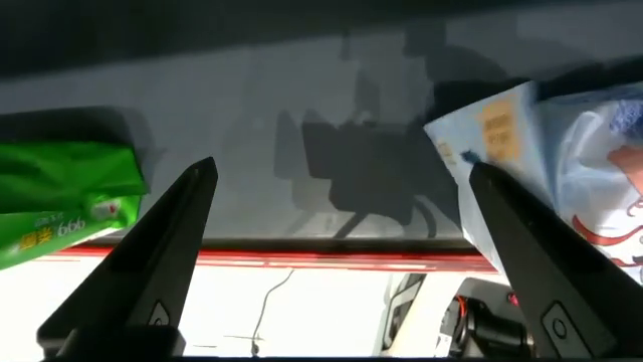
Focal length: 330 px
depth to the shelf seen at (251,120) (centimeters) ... 22.7
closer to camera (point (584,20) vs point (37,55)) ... point (584,20)
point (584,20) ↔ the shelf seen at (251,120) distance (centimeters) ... 20.5
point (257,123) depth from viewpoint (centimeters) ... 22.6
